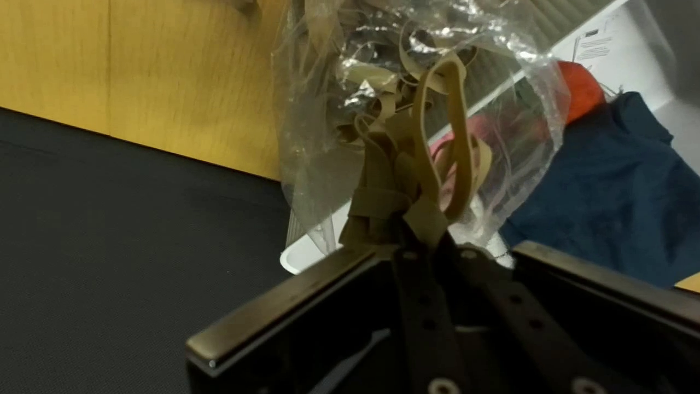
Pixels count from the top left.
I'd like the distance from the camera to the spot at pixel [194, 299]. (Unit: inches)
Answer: about 17.1 in
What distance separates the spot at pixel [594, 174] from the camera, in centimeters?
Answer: about 36.7 cm
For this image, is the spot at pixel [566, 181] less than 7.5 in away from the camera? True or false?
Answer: false
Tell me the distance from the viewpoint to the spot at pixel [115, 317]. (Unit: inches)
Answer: about 15.7 in
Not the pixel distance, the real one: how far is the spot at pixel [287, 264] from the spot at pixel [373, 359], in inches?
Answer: about 11.2 in
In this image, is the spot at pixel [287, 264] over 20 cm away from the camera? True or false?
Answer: true
